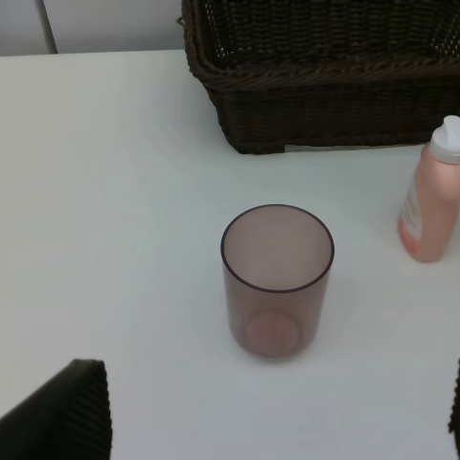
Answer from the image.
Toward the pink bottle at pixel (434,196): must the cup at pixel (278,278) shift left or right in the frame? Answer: Right
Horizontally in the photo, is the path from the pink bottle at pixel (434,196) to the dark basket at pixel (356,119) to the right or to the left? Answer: Left
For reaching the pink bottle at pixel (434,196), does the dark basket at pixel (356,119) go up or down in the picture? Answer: Down
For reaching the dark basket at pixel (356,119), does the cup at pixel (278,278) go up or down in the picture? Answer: Up
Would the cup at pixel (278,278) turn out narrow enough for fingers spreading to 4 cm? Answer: No
